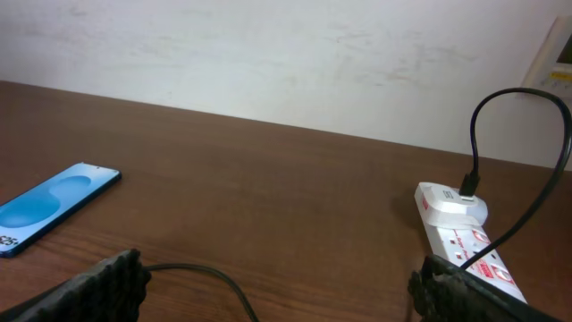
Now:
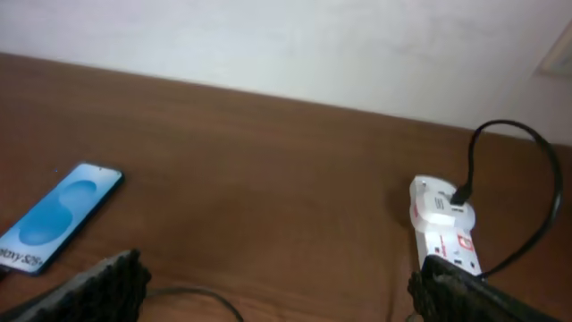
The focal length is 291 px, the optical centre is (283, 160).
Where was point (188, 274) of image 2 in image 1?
[182, 261]
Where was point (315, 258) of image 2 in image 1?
[323, 252]
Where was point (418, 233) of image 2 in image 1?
[430, 227]
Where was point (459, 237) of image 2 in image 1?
[474, 232]
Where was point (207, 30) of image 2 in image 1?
[215, 60]
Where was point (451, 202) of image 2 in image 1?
[460, 194]
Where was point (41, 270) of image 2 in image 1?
[16, 251]
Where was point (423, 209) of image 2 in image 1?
[432, 200]
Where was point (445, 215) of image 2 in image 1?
[456, 203]
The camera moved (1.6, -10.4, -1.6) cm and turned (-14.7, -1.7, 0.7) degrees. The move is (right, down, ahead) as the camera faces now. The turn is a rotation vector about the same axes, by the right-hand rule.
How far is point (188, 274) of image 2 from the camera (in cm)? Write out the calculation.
Same point in image 1: (182, 261)
Lens distortion: small
Without the rotation = (182, 261) rotated by (14.7, 1.7, -0.7) degrees = (197, 183)
Disparity in y = 183 − 274 = -91 px
Pixels from centre = 183 − 160 = 23 px
Depth = (focal length × move down − pixels from centre × move ahead) / disparity = (291 × (-10.4) − 23 × (-1.6)) / (-91) = (-3026.4 − (-36.8)) / (-91) = -2989.6 / (-91) = 32.9 cm
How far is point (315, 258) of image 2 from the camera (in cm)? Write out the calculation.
Same point in image 1: (323, 252)
Lens distortion: small
Without the rotation = (323, 252) rotated by (14.7, 1.7, -0.7) degrees = (330, 174)
Disparity in y = 174 − 258 = -84 px
Pixels from centre = 174 − 160 = 14 px
Depth = (focal length × move down − pixels from centre × move ahead) / disparity = (291 × (-10.4) − 14 × (-1.6)) / (-84) = (-3026.4 − (-22.4)) / (-84) = -3004 / (-84) = 35.8 cm
